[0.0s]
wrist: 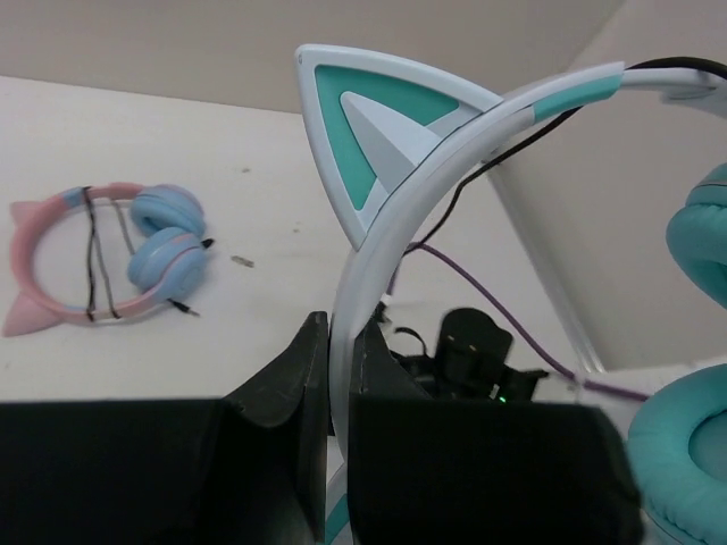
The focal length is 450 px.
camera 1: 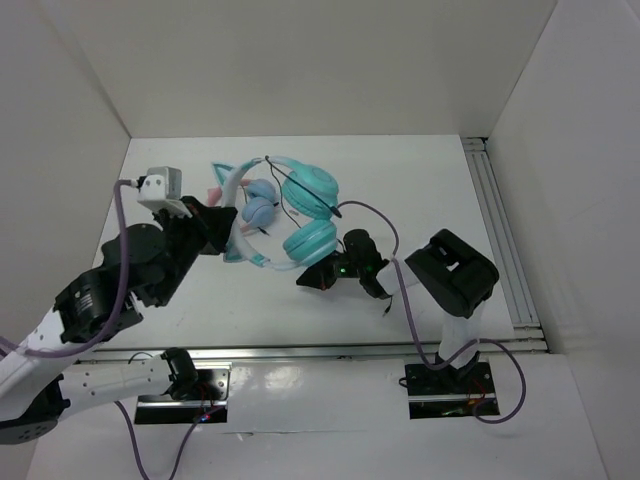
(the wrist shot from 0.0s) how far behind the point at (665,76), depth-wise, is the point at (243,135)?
0.606 m.
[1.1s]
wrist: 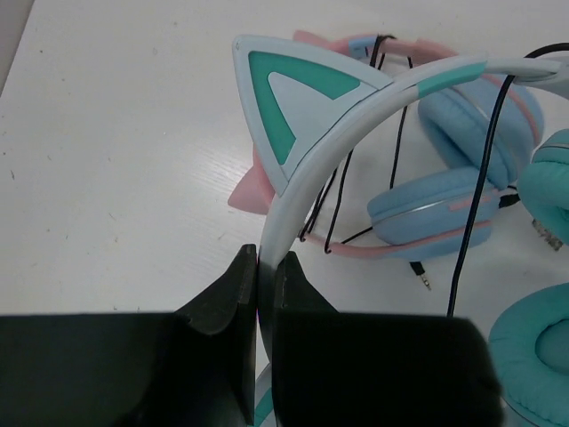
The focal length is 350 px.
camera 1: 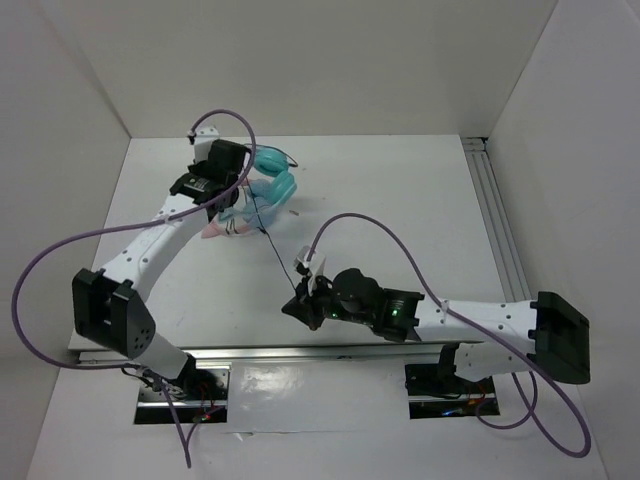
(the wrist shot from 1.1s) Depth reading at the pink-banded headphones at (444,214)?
0.223 m.
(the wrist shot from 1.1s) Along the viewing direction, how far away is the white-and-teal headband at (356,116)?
0.113 m.
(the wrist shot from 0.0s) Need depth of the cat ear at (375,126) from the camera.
0.114 m.
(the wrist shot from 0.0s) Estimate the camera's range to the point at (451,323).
0.431 m.
